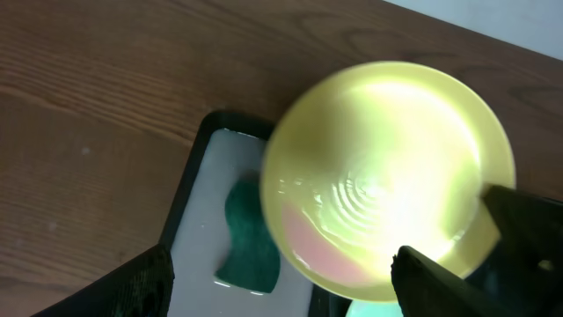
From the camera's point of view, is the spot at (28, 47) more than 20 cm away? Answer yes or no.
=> yes
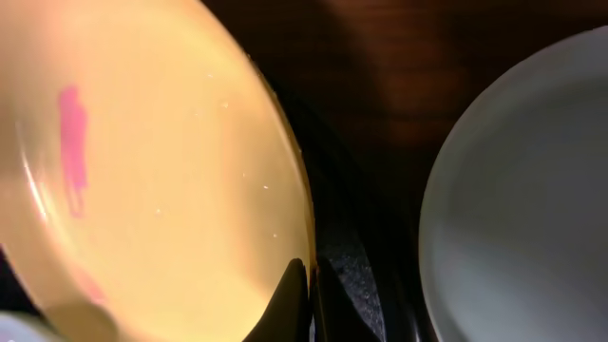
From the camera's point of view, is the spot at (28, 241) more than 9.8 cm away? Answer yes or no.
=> yes
